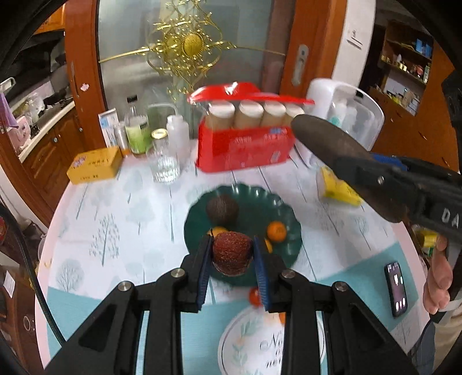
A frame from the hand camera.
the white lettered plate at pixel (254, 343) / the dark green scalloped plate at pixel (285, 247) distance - 19.9 cm
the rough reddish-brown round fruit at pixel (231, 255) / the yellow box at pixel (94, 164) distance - 50.6 cm
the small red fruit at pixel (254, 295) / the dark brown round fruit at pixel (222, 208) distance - 16.8 cm
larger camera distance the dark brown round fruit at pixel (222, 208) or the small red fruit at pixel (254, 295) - the dark brown round fruit
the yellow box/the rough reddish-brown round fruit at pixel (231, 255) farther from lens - the yellow box
